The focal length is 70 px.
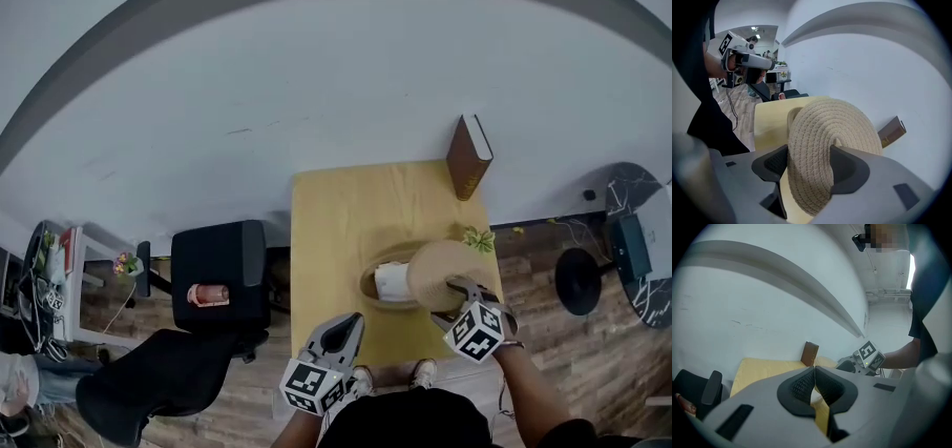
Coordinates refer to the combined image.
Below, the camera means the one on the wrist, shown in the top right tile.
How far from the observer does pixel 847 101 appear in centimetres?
48.3

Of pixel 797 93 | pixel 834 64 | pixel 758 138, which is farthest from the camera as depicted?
pixel 797 93

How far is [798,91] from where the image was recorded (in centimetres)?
116.9

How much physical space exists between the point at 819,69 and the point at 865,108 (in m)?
0.589

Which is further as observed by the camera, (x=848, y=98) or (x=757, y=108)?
(x=848, y=98)

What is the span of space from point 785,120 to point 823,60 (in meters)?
0.663

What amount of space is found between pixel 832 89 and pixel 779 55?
2.474 meters

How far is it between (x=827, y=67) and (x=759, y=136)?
28.32 inches

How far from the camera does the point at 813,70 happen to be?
0.723 metres

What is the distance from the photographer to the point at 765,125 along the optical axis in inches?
10.57

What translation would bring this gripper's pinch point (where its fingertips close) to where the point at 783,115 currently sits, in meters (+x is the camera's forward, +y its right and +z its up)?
(0.229, -0.144, 0.033)

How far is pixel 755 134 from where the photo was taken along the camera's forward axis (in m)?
0.225

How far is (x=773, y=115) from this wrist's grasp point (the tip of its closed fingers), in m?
0.294

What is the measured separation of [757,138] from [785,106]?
231mm

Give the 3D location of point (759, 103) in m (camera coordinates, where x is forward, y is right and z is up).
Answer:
(0.347, -0.322, 0.050)

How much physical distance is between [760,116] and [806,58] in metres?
0.939

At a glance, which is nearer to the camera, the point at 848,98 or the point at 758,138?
the point at 758,138

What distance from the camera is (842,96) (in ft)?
1.654

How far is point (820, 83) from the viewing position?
0.682m

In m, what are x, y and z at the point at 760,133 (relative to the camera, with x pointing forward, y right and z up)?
(0.235, -0.219, -0.095)

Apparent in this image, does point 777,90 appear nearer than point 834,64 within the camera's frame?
No

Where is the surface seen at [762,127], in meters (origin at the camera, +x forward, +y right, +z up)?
(0.257, -0.223, -0.073)

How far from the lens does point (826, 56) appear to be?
1.709 ft

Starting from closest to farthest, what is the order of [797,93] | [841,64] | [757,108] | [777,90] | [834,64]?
1. [757,108]
2. [841,64]
3. [834,64]
4. [797,93]
5. [777,90]

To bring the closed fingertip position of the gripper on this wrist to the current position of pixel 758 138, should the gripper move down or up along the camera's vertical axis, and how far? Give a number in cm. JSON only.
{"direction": "down", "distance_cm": 5.7}

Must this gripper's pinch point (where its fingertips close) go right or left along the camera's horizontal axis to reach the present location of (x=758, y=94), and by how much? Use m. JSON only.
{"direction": "left", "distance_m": 0.468}

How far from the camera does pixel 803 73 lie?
91.2 centimetres
